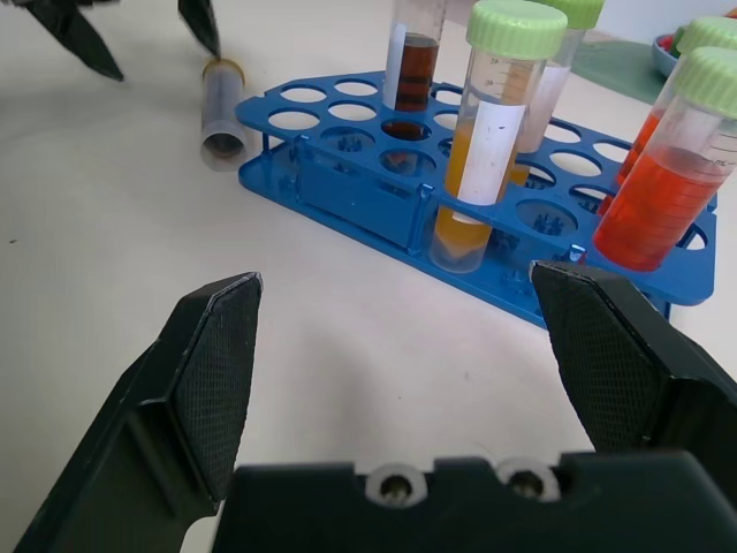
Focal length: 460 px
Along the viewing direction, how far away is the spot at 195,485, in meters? 0.067 meters
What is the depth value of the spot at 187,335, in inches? 2.7 inches
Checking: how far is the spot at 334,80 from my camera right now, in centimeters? 29.7 centimeters
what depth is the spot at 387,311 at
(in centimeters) 20.8 centimeters
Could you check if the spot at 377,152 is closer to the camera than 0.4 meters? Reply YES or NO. YES
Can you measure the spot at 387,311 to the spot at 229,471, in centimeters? 13.7 centimeters
